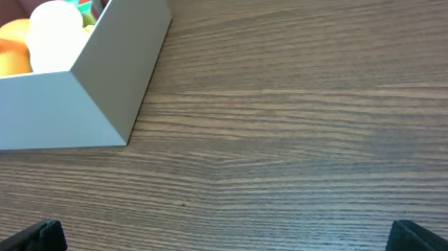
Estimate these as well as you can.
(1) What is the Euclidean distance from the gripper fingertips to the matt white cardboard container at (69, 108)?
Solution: The matt white cardboard container is 20.6 centimetres away.
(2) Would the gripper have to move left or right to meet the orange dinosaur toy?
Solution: Confirmed: left.
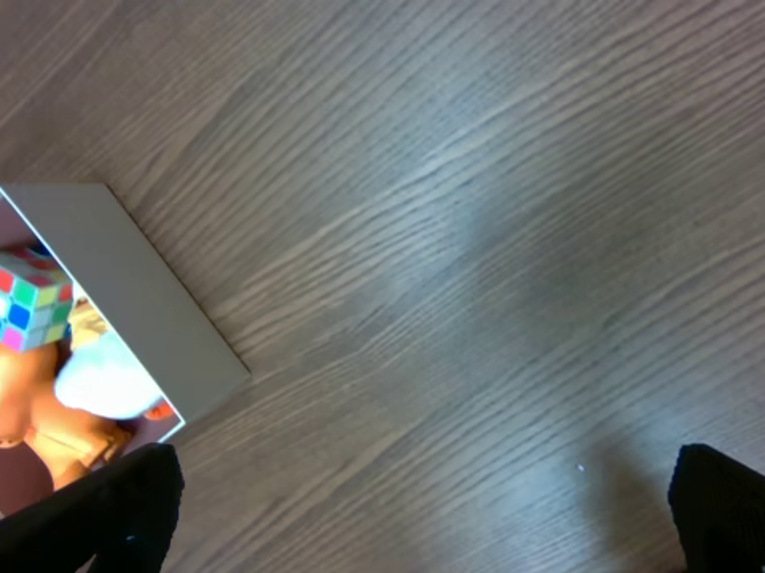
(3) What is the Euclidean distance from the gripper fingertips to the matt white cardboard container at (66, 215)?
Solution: The matt white cardboard container is 35.8 centimetres away.
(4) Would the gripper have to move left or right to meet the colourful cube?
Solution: Confirmed: left.
